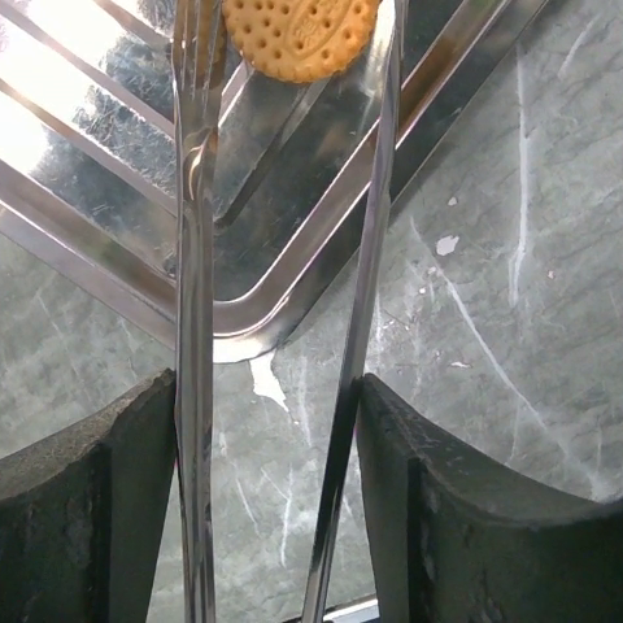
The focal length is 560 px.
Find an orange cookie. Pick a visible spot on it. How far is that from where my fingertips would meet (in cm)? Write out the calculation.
Where the fingertips would meet: at (267, 380), depth ≈ 14.9 cm
Orange cookie: at (301, 38), depth ≈ 16.9 cm
Ahead = object depth − fingertip depth = 16.9 − 14.9 = 2.0 cm
Right of the fingertips ≈ 1.0 cm
Down from the fingertips ≈ -10.1 cm
Total distance = √(ahead² + right² + down²) = √(2.0² + 1.0² + (-10.1)²) = 10.3 cm
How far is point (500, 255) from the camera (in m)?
0.198
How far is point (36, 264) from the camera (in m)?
0.221
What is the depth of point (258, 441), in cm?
23.5
